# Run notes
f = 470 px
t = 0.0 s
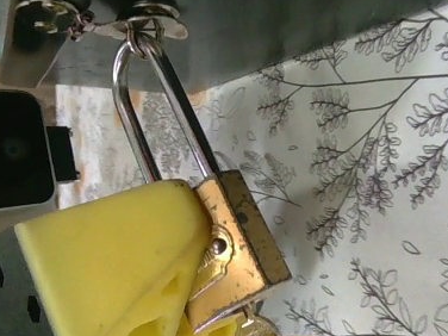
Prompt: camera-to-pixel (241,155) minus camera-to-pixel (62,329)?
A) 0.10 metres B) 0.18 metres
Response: A

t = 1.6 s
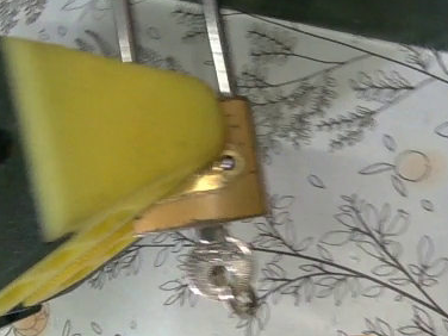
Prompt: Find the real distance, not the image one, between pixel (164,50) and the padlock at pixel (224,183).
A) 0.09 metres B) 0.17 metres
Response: A

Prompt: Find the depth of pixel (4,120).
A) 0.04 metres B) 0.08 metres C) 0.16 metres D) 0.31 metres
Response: B

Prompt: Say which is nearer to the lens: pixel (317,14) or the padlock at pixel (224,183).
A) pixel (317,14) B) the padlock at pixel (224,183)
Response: B

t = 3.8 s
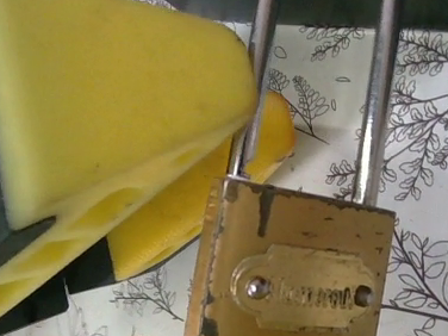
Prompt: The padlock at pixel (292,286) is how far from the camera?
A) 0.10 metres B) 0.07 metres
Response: B

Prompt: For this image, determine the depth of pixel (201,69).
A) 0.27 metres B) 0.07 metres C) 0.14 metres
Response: B

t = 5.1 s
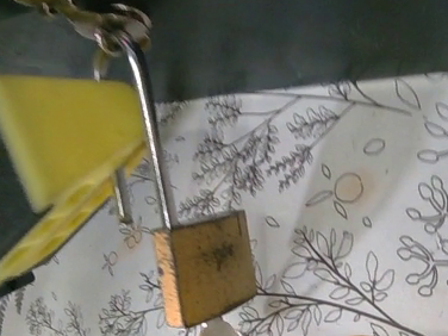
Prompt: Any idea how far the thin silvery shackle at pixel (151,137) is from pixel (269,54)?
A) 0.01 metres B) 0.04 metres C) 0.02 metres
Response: B

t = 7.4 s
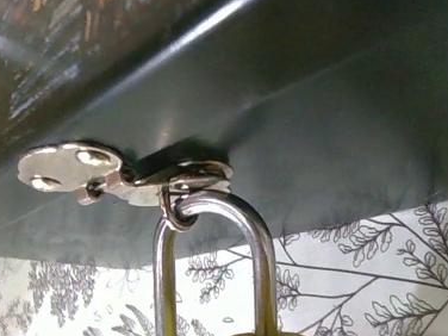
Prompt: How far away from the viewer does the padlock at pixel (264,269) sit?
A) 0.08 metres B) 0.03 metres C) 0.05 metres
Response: A

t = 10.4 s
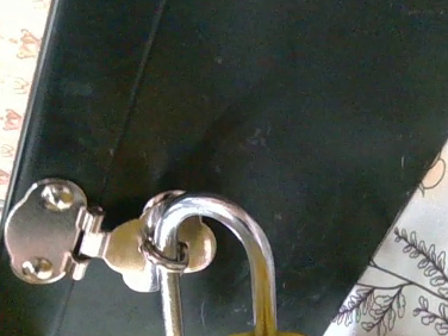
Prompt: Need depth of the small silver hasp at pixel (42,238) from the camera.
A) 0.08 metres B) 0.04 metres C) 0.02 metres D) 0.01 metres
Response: A

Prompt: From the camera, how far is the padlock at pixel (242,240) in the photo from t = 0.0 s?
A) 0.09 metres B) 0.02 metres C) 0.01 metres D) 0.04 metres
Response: A

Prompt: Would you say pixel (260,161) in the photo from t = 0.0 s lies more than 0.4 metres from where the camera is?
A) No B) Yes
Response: A

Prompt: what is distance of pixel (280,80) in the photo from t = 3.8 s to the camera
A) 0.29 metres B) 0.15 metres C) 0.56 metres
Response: B

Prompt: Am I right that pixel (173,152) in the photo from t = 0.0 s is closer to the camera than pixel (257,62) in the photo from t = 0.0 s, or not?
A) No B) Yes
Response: A

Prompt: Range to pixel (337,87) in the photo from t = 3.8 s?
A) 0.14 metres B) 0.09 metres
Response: A

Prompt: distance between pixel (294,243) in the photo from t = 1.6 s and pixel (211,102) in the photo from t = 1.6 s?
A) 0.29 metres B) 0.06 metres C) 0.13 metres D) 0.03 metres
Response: B

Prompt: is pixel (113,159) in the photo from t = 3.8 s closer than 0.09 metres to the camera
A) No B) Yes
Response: B

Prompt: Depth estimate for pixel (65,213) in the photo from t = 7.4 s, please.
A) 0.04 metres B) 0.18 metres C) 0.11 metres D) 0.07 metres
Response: C

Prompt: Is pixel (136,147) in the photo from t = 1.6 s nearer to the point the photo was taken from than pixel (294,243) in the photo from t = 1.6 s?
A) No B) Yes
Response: B

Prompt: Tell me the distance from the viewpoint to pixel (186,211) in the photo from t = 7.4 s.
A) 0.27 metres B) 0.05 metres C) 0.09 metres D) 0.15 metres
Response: C

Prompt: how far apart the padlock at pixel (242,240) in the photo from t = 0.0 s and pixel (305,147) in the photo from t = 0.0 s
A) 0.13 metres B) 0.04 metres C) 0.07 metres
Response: C

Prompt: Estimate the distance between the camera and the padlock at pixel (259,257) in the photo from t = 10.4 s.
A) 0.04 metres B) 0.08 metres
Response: B

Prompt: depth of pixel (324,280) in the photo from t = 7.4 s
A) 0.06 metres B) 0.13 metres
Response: B

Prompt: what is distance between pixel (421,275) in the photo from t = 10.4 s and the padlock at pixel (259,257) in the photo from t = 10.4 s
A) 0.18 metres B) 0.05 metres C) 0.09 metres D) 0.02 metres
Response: B

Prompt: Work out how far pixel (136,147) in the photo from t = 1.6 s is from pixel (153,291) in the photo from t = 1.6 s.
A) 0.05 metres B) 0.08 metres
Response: B

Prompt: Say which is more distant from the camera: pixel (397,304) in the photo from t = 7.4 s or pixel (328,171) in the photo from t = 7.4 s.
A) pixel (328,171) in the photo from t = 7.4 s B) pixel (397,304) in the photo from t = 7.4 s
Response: B

